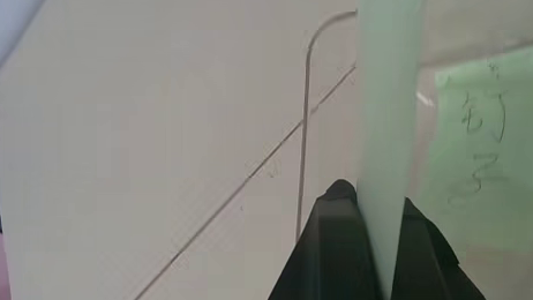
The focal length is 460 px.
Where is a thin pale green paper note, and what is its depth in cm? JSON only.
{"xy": [501, 150], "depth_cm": 17.8}
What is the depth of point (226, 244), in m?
0.271
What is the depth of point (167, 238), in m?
0.305
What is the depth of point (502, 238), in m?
0.172
